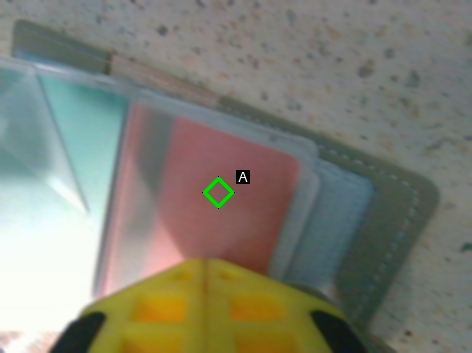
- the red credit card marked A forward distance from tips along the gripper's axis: 6 mm
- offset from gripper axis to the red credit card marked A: Right: 3 mm; up: 24 mm
